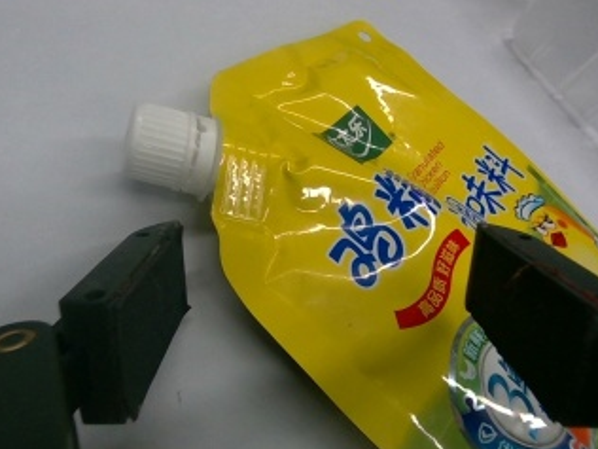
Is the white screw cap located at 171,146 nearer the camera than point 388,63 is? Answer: yes
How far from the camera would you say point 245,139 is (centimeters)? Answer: 11.8
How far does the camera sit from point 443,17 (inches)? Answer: 10.2
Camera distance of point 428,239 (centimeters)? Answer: 12.1
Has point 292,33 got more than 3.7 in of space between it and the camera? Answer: yes
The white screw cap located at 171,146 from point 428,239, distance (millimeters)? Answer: 76
